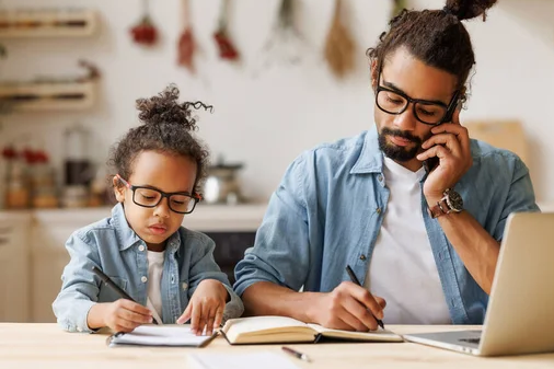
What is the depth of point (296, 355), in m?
1.422
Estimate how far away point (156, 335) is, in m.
1.554
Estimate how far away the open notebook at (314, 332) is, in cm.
155.7
